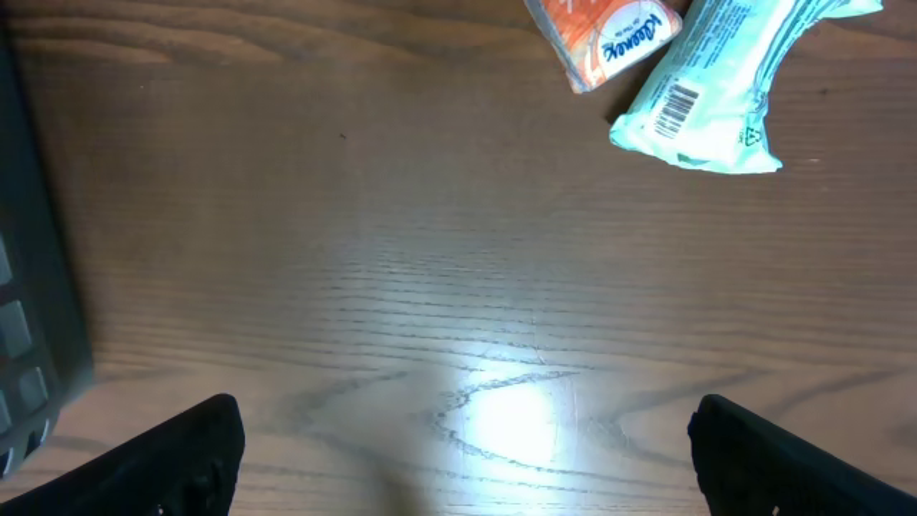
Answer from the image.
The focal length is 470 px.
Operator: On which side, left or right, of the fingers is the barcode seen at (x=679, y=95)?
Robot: The barcode seen at (x=679, y=95)? right.
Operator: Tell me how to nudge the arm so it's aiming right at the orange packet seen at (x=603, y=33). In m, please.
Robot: Move 0.064 m to the right and 0.072 m up.
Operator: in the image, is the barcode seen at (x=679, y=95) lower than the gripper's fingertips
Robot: No.
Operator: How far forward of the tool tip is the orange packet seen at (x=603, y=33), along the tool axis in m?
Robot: Looks like 0.160 m.
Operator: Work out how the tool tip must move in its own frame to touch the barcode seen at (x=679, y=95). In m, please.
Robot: The hand-frame displacement from the fingertips to the barcode seen at (x=679, y=95) is 0.102 m to the right, 0.046 m up and 0.157 m forward.
